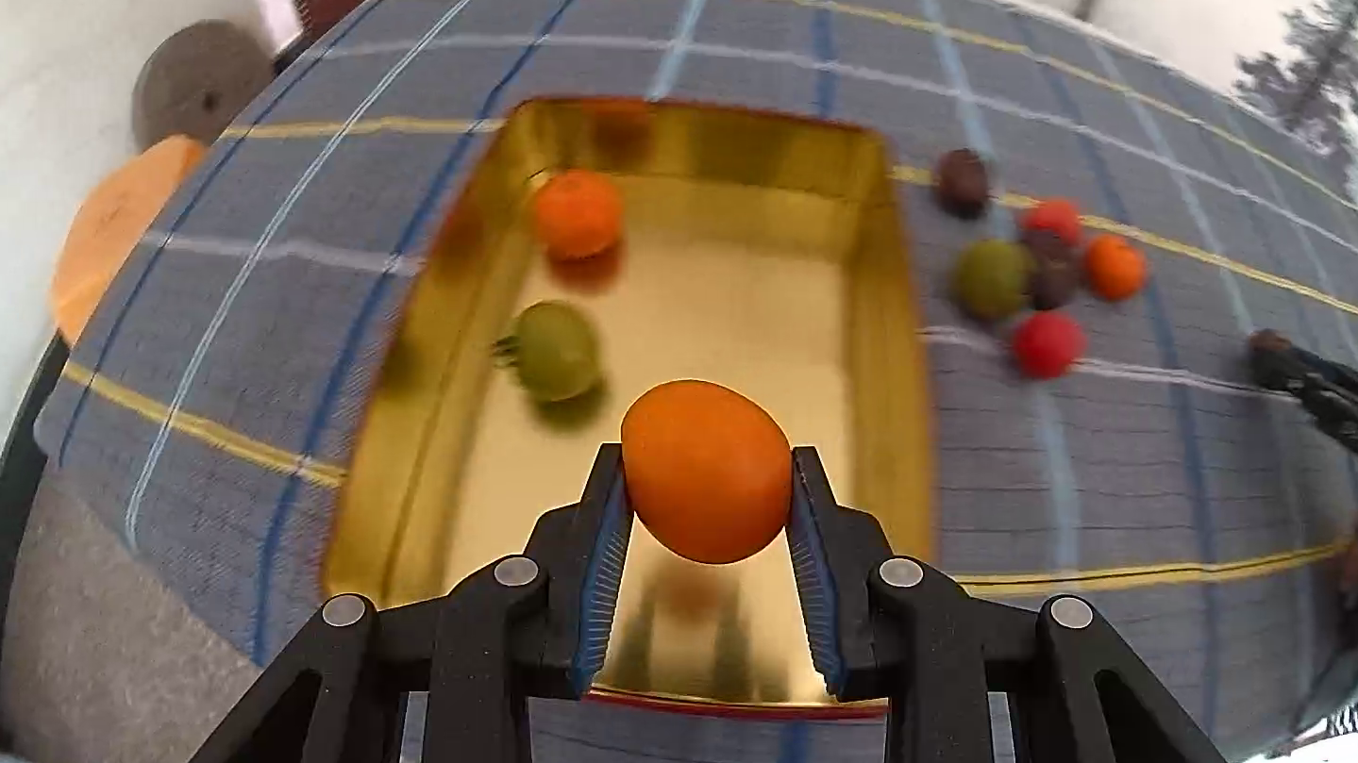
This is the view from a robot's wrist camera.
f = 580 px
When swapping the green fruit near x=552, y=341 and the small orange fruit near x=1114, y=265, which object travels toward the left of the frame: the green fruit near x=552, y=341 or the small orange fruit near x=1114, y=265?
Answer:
the small orange fruit
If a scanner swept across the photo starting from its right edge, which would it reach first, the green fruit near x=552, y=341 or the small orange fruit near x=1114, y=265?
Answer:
the small orange fruit
